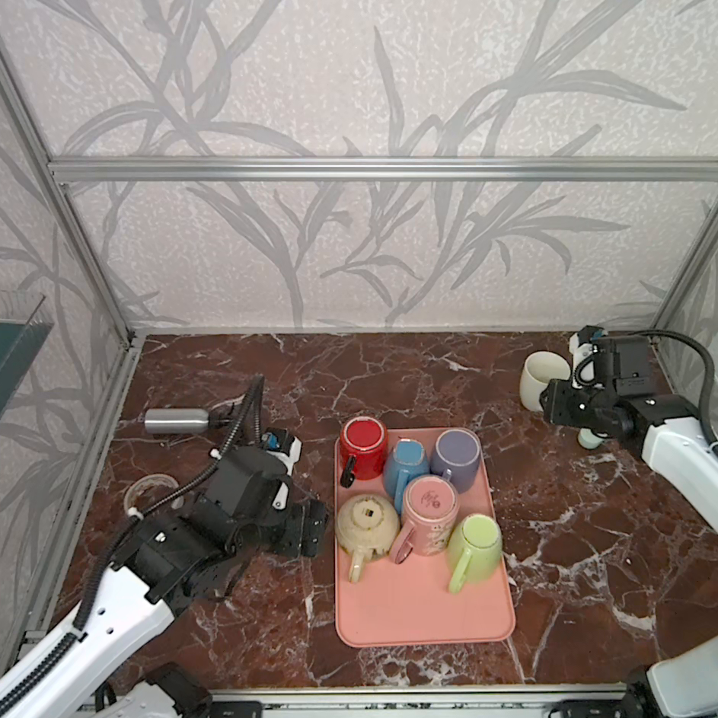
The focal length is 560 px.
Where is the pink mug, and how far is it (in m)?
(430, 499), 0.854 m
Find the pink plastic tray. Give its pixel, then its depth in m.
(477, 499), 0.982 m
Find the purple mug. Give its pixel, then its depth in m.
(457, 450), 0.946 m
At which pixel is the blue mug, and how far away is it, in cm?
(407, 457), 91.0 cm
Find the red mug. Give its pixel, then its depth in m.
(363, 437), 0.961 m
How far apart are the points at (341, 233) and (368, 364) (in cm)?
27.3
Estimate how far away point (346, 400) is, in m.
1.12
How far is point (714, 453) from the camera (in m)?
0.56
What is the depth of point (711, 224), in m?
1.05
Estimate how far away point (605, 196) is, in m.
1.04
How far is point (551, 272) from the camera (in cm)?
117.9
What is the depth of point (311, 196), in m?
1.03
